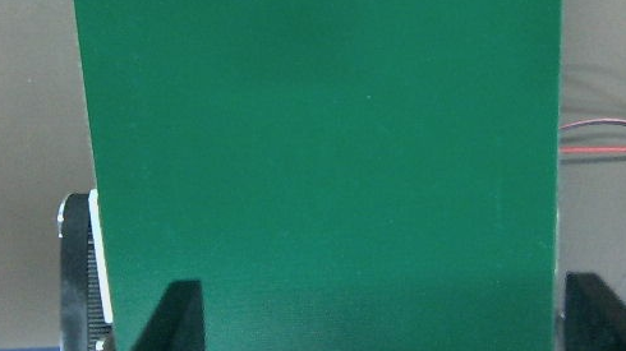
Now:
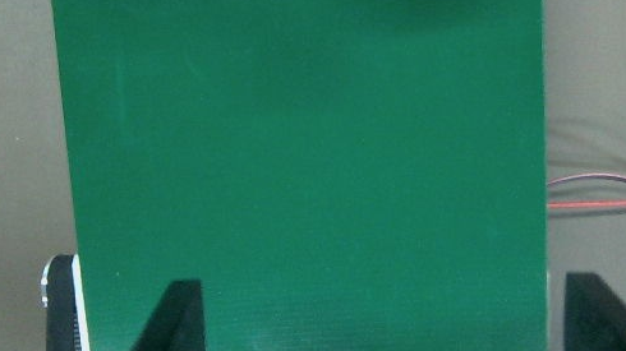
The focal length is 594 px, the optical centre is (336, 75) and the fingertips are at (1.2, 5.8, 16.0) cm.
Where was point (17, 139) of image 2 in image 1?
[29, 81]
